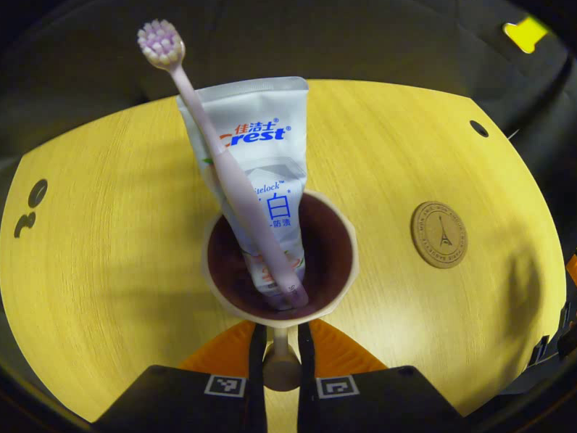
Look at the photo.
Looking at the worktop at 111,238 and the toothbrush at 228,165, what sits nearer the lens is the toothbrush.
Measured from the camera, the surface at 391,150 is 28.8 centimeters away.
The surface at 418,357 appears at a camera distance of 17.4 centimeters.
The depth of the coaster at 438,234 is 23.8 centimeters.
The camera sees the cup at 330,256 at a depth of 11.8 centimeters.
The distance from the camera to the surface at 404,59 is 26.9 centimeters.
